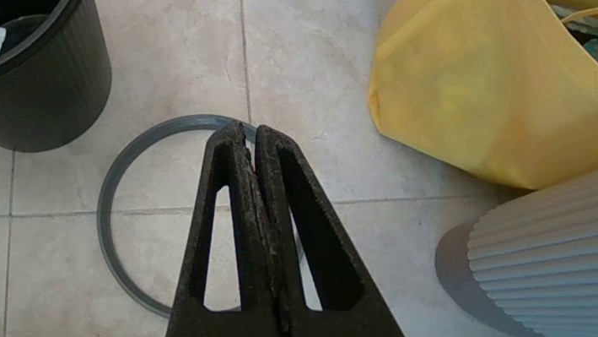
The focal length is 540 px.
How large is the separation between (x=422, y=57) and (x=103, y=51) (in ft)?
1.179

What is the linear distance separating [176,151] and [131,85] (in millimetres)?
108

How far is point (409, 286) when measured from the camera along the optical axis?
0.684 meters

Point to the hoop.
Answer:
(123, 197)

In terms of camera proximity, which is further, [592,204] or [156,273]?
[156,273]

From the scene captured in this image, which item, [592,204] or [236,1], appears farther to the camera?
[236,1]

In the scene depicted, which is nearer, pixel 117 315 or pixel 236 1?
pixel 117 315

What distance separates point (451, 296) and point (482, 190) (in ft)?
0.469

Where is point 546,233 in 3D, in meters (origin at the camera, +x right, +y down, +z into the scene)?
(0.207, 0.056, 0.497)

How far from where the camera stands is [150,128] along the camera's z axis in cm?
67.5

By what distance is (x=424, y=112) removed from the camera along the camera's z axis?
2.115ft

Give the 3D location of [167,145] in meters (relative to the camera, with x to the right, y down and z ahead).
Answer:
(-0.172, -0.029, 0.679)

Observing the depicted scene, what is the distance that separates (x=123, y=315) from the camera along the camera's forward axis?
613mm

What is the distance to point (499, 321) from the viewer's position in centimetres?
65.6

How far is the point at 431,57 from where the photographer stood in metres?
0.617

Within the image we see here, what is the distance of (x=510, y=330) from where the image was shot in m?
0.672

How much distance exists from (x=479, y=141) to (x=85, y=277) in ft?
1.551

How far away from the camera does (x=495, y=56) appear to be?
1.816 feet
